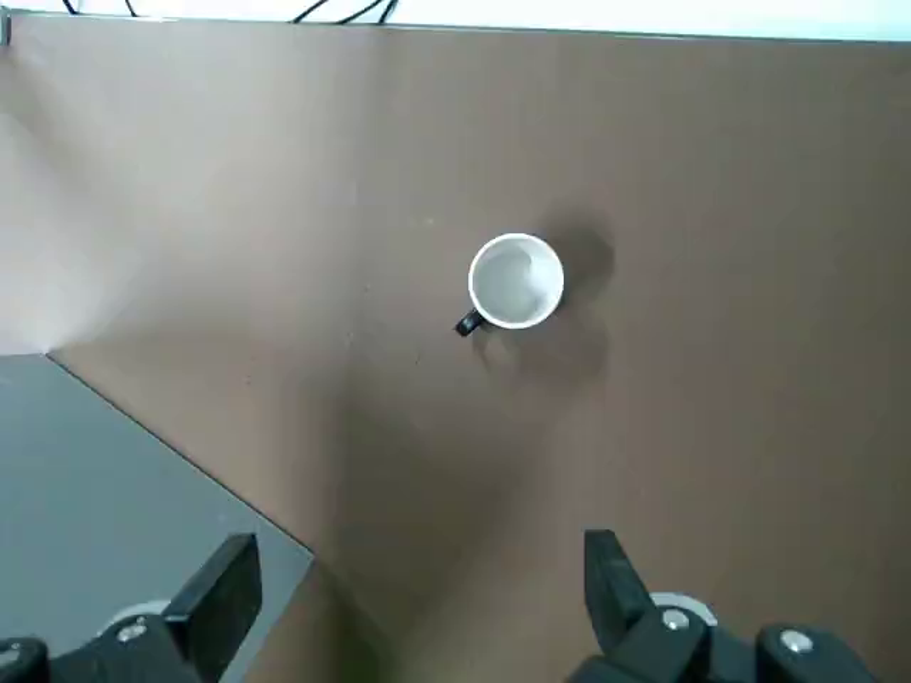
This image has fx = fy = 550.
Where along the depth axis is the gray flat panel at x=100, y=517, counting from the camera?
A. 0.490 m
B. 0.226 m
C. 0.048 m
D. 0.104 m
A
